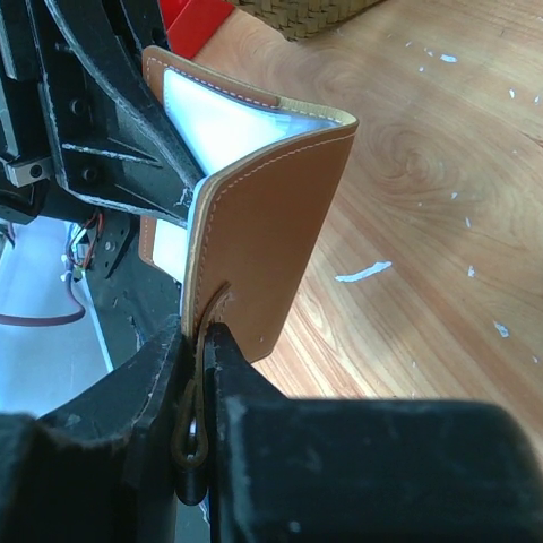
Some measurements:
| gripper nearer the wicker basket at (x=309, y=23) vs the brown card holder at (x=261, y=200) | The brown card holder |
